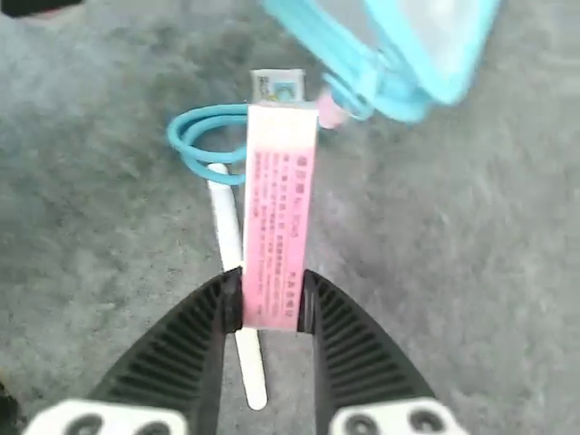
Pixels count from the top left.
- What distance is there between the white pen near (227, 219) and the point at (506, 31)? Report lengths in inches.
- ~8.4 inches
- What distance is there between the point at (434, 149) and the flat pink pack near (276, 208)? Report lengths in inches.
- ~6.9 inches
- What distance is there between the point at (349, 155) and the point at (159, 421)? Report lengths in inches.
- ~7.8 inches
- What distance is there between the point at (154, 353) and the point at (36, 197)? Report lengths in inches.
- ~7.1 inches
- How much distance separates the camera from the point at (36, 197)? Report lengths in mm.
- ~226 millimeters
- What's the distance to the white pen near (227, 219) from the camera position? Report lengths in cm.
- ~23.5 centimeters
